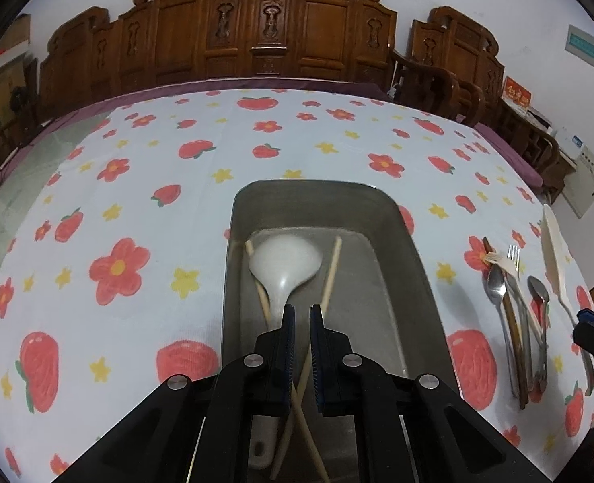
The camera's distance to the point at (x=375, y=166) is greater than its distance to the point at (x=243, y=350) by sixteen centimetres.
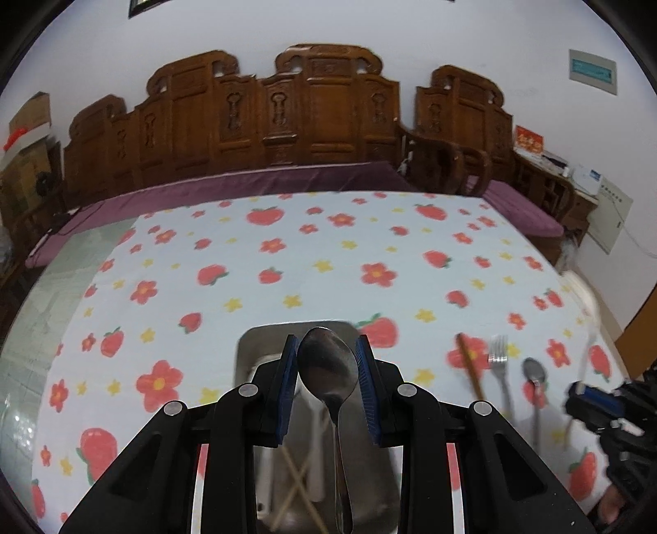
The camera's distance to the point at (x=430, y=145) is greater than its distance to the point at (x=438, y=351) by fifty-two centimetres.
